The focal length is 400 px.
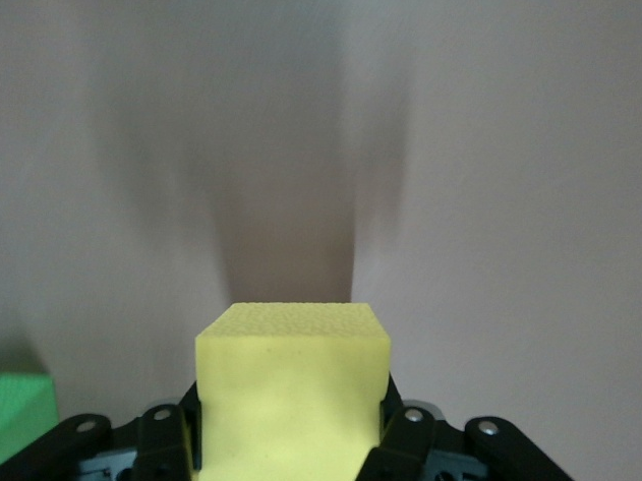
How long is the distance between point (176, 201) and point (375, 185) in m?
0.099

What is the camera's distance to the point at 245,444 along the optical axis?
0.397ft

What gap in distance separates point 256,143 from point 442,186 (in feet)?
0.307

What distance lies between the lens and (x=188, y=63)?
0.581ft

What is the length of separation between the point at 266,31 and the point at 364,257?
4.59 inches

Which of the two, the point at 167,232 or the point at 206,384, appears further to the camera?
the point at 167,232

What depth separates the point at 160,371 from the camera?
22.0 cm

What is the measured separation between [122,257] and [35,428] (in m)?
0.105

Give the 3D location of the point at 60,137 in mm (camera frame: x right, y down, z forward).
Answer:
(-121, -48, 183)

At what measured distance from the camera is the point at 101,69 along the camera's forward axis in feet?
0.578

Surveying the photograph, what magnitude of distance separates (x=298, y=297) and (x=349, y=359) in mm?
94

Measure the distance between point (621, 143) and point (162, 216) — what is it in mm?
232

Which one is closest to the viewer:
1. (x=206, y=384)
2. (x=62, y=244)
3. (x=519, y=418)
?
(x=206, y=384)

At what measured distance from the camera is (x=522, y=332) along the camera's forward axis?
223 mm

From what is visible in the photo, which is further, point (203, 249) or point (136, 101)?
point (203, 249)

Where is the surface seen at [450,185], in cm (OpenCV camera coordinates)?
(6.5, -2.8, 19.8)

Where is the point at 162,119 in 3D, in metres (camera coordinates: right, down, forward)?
(-0.074, -0.056, 0.183)

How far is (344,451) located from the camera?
12.3 centimetres

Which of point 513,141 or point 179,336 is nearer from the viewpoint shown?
point 513,141

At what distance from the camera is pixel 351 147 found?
7.50 inches

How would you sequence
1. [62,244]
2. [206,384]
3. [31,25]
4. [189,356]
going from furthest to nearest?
[189,356]
[62,244]
[31,25]
[206,384]

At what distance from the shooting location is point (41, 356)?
8.45 inches

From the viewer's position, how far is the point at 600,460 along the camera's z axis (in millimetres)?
252
